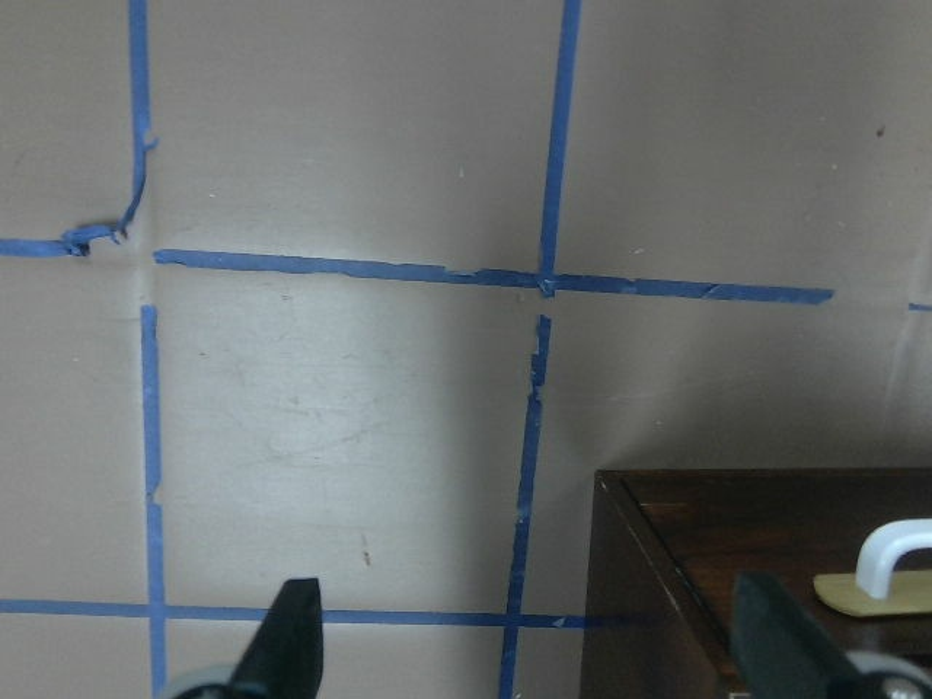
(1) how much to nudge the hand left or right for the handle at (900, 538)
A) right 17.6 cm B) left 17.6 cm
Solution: A
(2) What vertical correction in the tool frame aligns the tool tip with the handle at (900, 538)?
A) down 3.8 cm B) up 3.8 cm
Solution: A
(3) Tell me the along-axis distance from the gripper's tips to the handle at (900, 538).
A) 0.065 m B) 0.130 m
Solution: B
